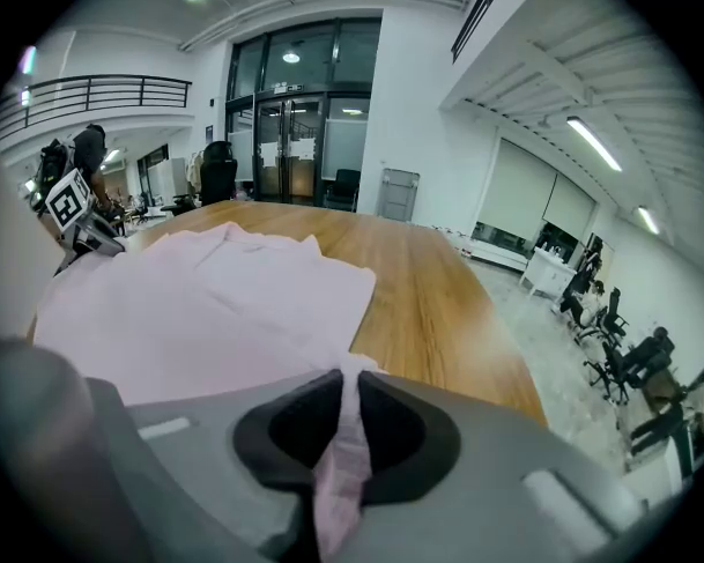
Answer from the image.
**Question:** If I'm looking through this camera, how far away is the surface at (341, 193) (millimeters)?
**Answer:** approx. 3256 millimeters

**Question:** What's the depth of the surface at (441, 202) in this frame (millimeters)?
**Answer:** approx. 2939 millimeters

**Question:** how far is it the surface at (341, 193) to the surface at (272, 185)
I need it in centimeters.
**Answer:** approx. 180.9 centimeters

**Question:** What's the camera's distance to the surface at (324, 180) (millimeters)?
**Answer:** approx. 3469 millimeters

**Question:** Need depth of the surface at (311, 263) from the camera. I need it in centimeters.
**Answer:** approx. 25.5 centimeters

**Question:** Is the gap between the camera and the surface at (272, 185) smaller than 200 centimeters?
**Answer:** no

